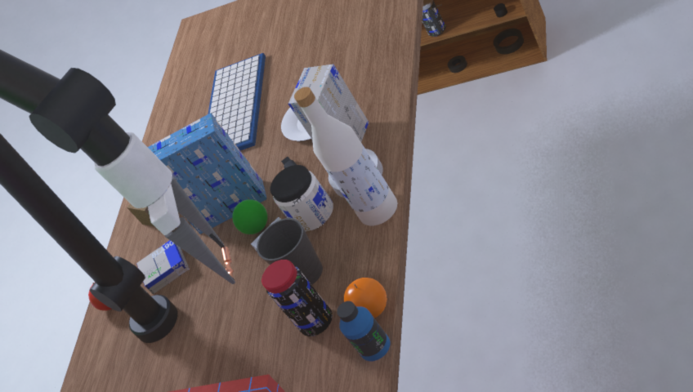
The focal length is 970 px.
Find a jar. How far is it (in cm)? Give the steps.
Position in the image: (301, 197)
Opposite edges: (281, 170), (321, 225)
Apparent size = √((321 - 281)² + (225 - 170)²) = 68 px
True size ≈ 12.4 cm
Distance from the camera = focal length · true size / apparent size = 970 · 12.4 / 68 = 176.9 cm
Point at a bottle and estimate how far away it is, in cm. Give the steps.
Position in the image: (363, 331)
Opposite edges: (349, 340), (375, 319)
Apparent size = √((375 - 349)² + (340 - 319)²) = 33 px
True size ≈ 5.1 cm
Distance from the camera = focal length · true size / apparent size = 970 · 5.1 / 33 = 149.9 cm
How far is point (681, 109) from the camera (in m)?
2.67
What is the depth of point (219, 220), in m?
1.91
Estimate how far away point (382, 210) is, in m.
1.70
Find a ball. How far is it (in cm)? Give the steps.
Position in the image: (249, 216)
Opposite edges: (232, 216), (266, 216)
Apparent size = 266 - 232 = 34 px
True size ≈ 6.4 cm
Distance from the camera = focal length · true size / apparent size = 970 · 6.4 / 34 = 182.6 cm
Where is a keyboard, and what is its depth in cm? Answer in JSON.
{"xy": [239, 99], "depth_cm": 214.5}
